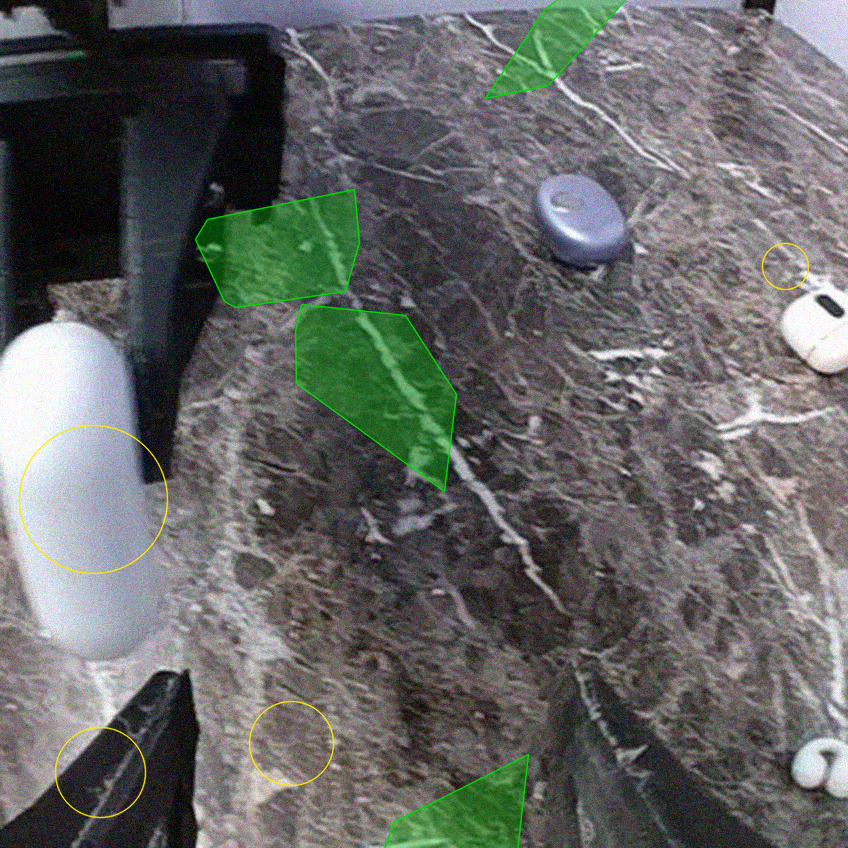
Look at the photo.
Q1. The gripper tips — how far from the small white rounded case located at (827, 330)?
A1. 323 millimetres.

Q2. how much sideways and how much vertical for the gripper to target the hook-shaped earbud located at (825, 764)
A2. Right: 164 millimetres, then down: 136 millimetres.

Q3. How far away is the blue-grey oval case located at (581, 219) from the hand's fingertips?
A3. 322 millimetres.

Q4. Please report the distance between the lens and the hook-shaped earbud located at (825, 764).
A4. 197 millimetres.

